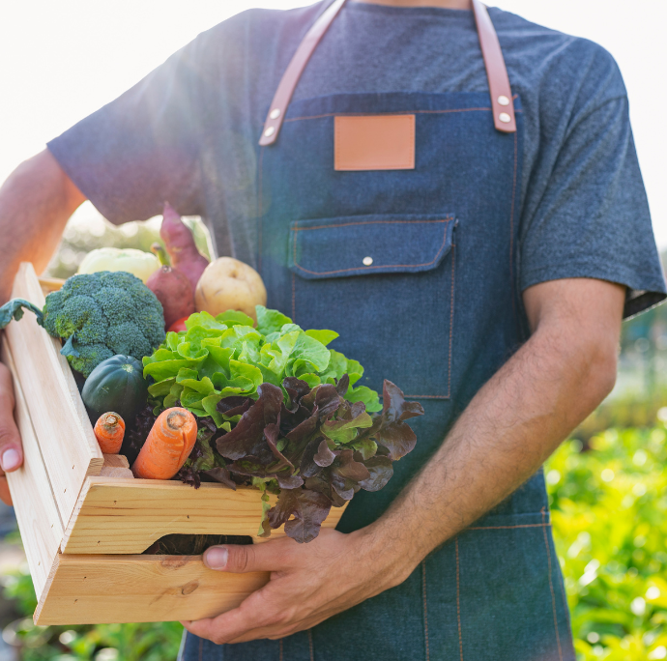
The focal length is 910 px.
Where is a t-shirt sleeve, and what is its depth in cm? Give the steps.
Location: (142, 145)
Endpoints: (98, 209), (200, 39)
Apparent span = √((200 - 98)² + (209 - 39)²) = 198 px
True span ≈ 23.1 cm
Depth = focal length · true span / apparent span = 910 · 23.1 / 198 = 106.2 cm
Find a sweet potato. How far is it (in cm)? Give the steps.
Location: (182, 246)
Endpoints: (164, 203), (193, 293)
Apparent span = √((193 - 164)² + (293 - 203)²) = 95 px
True span ≈ 10.1 cm
Depth = focal length · true span / apparent span = 910 · 10.1 / 95 = 96.7 cm
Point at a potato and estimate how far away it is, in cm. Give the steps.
Location: (229, 288)
Endpoints: (197, 287), (266, 290)
Apparent span = √((266 - 197)² + (290 - 287)²) = 69 px
True span ≈ 7.0 cm
Depth = focal length · true span / apparent span = 910 · 7.0 / 69 = 92.3 cm
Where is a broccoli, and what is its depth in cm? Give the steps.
Location: (103, 318)
Endpoints: (43, 320), (163, 317)
Apparent span = √((163 - 43)² + (320 - 317)²) = 120 px
True span ≈ 11.2 cm
Depth = focal length · true span / apparent span = 910 · 11.2 / 120 = 84.9 cm
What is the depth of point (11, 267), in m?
1.00
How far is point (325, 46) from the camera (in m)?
1.04
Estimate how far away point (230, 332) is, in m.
0.83
